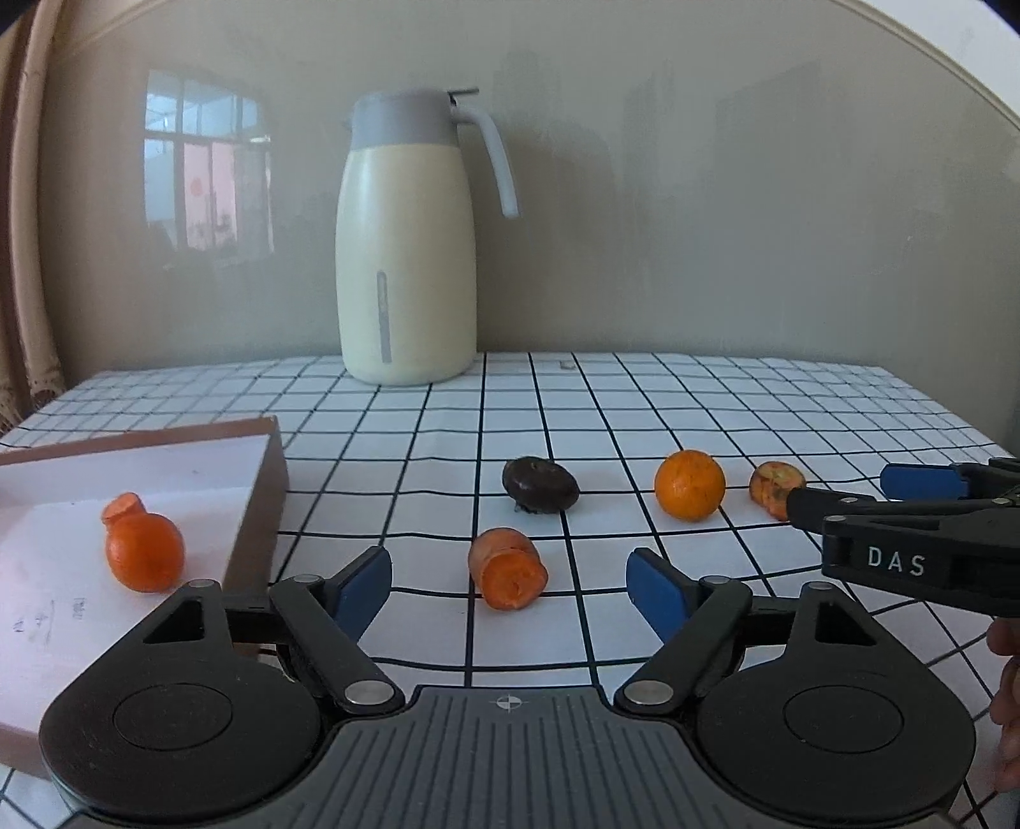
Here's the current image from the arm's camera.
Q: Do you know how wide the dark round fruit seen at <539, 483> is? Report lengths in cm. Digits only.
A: 4.1
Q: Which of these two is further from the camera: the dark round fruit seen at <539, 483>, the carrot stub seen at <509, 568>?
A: dark round fruit
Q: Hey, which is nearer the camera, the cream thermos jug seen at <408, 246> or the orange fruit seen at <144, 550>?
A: orange fruit
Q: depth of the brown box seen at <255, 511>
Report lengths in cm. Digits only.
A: 19.3
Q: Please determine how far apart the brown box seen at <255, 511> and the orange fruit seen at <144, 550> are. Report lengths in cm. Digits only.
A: 6.0
